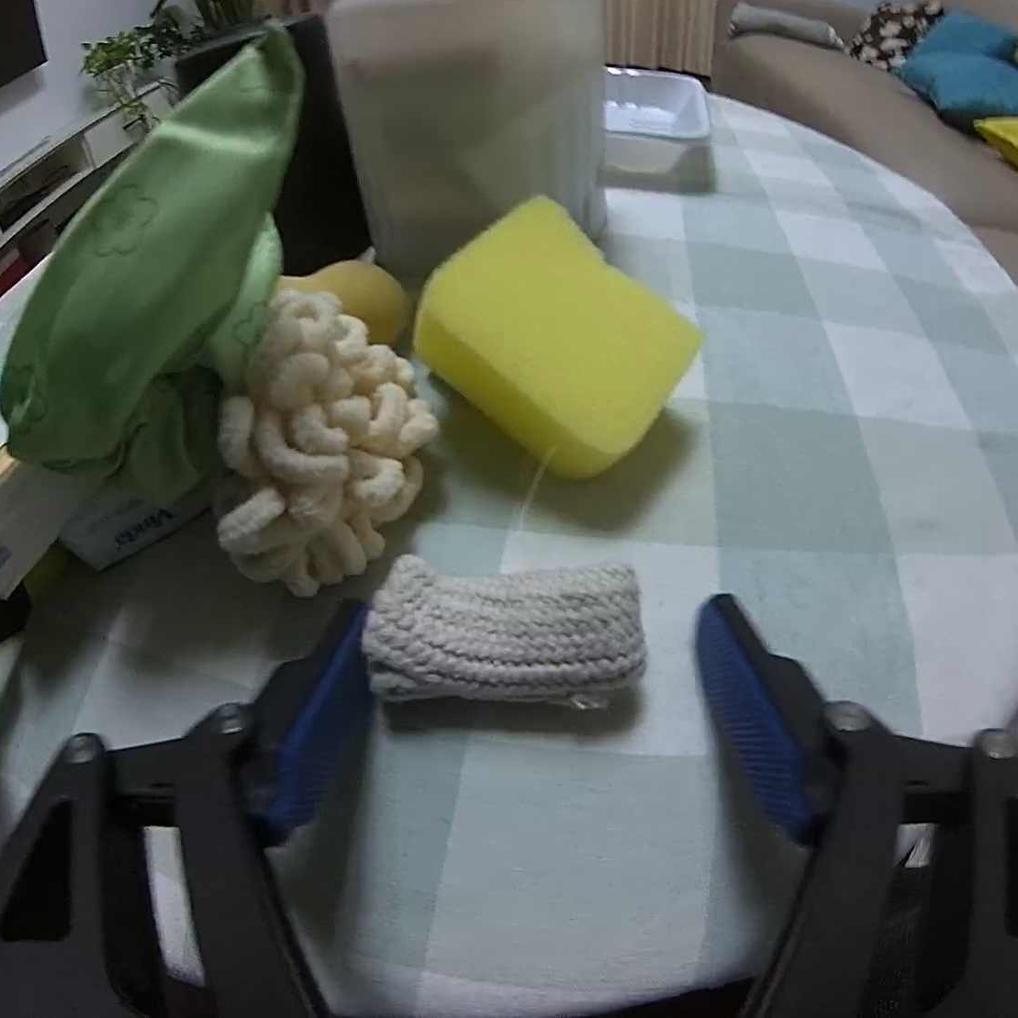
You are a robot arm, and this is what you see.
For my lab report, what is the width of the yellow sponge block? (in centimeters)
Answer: 6.5
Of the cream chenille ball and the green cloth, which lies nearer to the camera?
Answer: green cloth
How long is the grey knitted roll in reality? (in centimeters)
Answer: 5.2
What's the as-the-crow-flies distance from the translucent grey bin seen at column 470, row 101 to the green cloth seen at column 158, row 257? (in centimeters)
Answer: 11.8
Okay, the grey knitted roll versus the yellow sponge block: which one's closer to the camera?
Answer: grey knitted roll
